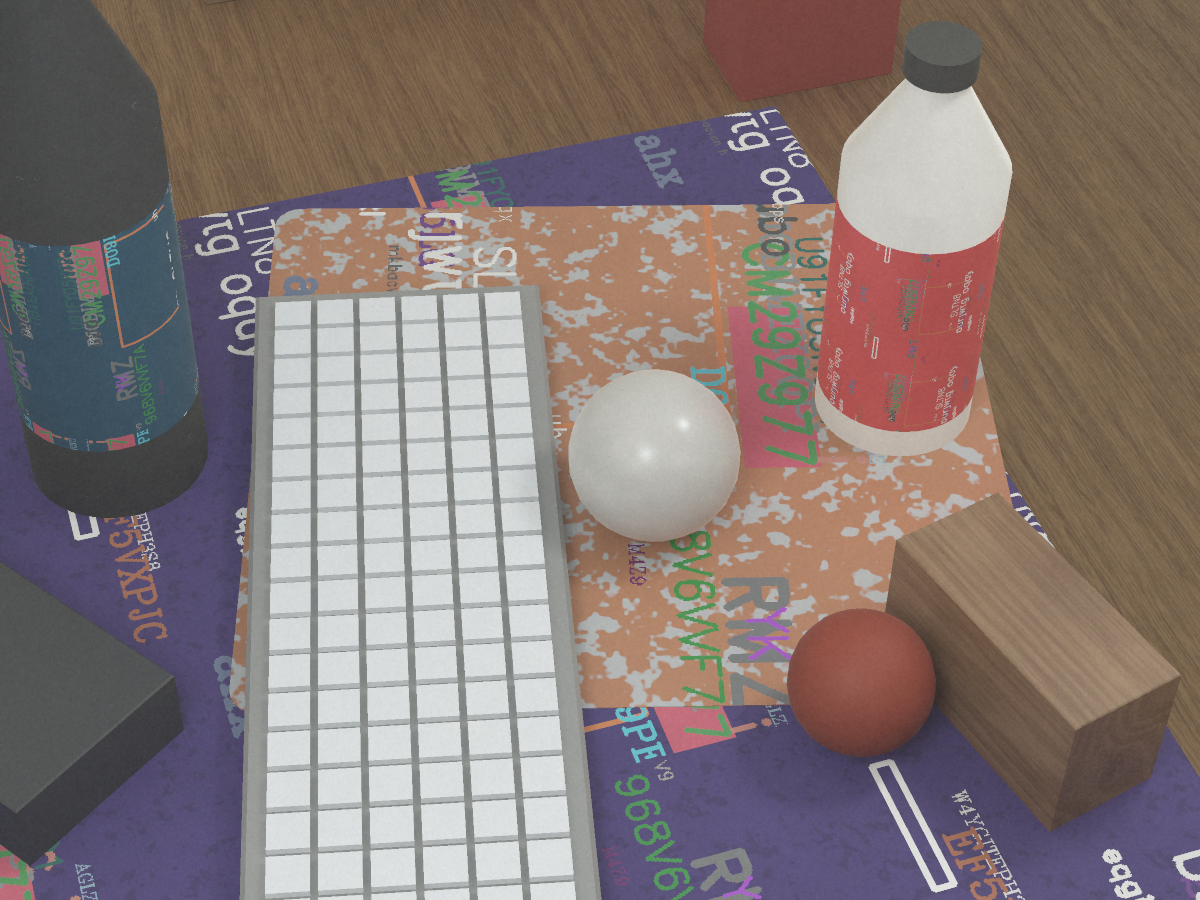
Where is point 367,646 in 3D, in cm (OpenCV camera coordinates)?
(-9.2, 7.7, 92.7)

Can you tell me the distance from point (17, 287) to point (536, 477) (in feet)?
0.746

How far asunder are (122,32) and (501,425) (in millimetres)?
1923

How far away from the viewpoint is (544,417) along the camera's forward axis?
3.353 feet

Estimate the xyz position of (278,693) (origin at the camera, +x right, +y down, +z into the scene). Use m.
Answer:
(-0.124, 0.094, 0.908)

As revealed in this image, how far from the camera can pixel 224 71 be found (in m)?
2.747

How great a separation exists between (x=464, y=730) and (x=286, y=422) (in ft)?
0.604

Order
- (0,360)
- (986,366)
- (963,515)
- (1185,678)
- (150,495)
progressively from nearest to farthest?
(963,515) → (150,495) → (0,360) → (1185,678) → (986,366)

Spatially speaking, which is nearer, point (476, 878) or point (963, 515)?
point (476, 878)

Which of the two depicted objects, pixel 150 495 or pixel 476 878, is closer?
pixel 476 878

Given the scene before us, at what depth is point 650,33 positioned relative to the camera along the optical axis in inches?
110.79

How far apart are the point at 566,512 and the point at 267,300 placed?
18.2cm

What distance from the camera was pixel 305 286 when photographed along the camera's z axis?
110.2 cm

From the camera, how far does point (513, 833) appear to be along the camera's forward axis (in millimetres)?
863

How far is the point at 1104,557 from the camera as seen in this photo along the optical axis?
2.225 metres

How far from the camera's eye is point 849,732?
2.885ft

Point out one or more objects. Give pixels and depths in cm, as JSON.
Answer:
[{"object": "keyboard", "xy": [410, 607], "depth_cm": 94.4}]

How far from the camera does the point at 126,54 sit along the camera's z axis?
2.885 feet
